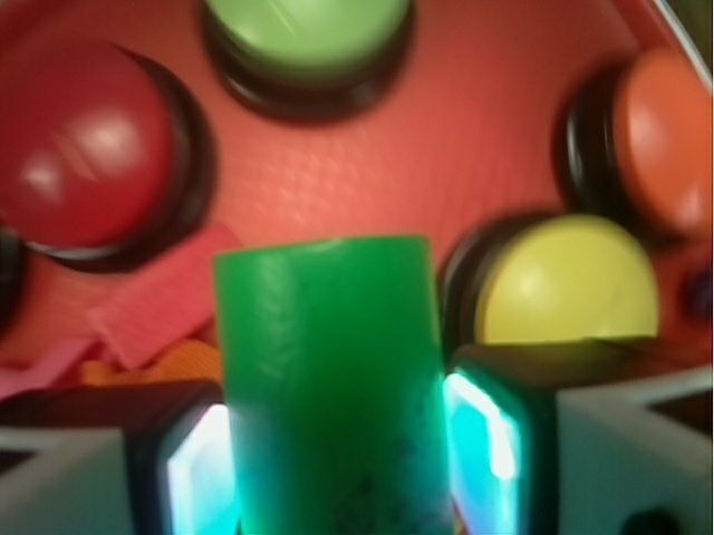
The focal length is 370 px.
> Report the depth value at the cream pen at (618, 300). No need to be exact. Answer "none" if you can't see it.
none
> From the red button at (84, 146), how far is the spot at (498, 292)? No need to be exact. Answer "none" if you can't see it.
Approx. 14cm
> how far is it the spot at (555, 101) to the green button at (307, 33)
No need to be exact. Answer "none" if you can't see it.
Approx. 11cm
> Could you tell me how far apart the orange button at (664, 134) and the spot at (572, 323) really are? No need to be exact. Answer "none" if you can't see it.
Approx. 8cm
